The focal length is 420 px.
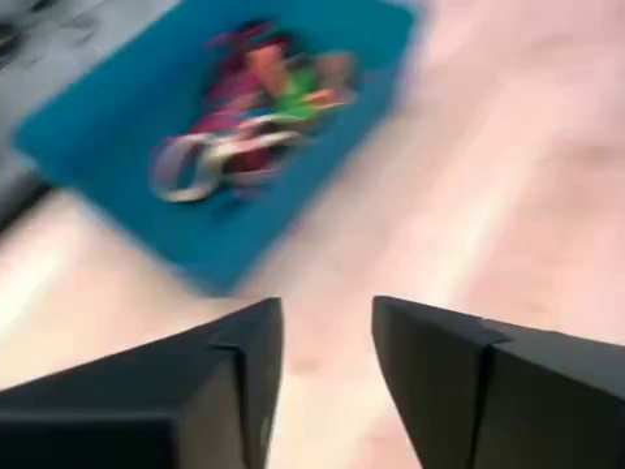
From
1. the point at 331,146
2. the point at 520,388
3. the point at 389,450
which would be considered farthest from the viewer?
the point at 331,146

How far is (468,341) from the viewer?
0.221 feet

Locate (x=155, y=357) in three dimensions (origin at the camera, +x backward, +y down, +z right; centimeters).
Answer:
(-5.9, 1.8, -2.3)

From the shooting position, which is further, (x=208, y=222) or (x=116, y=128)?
(x=116, y=128)

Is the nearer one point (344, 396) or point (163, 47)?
point (344, 396)

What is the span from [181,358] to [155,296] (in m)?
0.227

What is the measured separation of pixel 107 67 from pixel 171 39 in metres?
0.059

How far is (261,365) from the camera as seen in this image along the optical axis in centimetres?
7.7

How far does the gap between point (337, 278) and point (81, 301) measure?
17.2cm

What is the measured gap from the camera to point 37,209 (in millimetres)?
315

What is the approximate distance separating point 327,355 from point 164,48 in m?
0.266

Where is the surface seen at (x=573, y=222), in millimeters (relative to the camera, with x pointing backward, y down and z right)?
(-266, -7, 158)

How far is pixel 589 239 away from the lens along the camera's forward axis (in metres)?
0.259

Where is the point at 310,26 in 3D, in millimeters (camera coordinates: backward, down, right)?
(-366, -179, -2)

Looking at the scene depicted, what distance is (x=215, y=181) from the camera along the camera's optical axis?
11.92 inches

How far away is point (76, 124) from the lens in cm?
30.2

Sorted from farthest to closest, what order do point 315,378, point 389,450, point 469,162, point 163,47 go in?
point 163,47
point 469,162
point 315,378
point 389,450

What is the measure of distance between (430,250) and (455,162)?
0.073m

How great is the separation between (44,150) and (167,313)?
0.153m

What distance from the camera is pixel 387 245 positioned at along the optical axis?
0.889 ft

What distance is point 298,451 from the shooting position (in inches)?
8.53

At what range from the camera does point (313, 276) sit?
26.5 centimetres
